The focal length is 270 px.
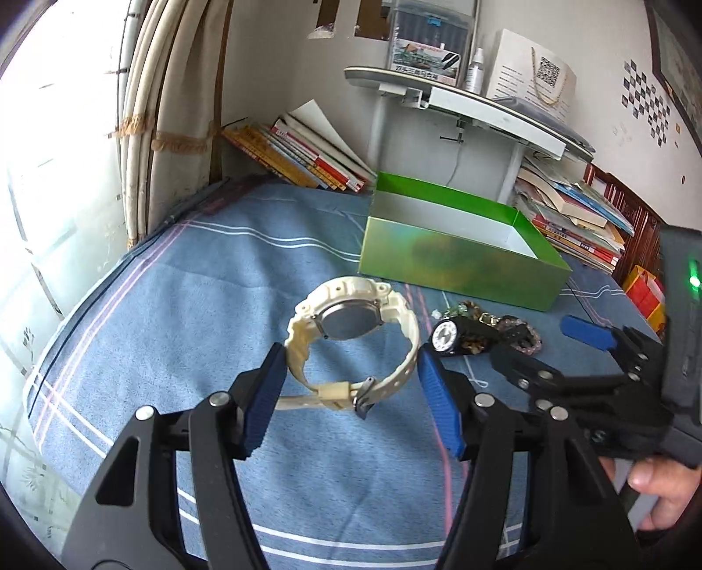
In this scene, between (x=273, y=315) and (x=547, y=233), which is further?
(x=547, y=233)

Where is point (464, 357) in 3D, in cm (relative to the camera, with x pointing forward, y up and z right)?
(23.2, -7.5, 10.8)

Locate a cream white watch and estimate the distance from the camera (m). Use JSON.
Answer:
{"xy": [351, 325], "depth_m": 0.131}

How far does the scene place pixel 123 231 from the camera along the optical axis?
284mm

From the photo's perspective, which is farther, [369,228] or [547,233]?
[547,233]

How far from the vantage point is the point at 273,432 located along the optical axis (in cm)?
15.5

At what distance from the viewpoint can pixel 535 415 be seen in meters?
0.066

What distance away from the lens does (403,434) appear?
0.543ft

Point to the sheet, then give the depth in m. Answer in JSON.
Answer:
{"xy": [220, 281], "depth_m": 0.266}

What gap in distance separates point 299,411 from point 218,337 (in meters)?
0.097

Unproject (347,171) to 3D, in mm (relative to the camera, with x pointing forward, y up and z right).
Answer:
(491, 205, -6)

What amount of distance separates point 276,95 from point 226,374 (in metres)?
0.610

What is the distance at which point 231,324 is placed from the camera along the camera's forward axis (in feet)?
0.737

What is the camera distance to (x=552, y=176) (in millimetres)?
401

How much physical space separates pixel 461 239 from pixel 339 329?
0.192 meters

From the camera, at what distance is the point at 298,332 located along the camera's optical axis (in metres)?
0.126

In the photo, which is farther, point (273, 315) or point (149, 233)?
point (149, 233)

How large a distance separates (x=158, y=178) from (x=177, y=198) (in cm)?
7.3

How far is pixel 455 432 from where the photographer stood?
0.216 ft

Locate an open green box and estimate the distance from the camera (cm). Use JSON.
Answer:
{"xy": [461, 246], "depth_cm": 27.0}
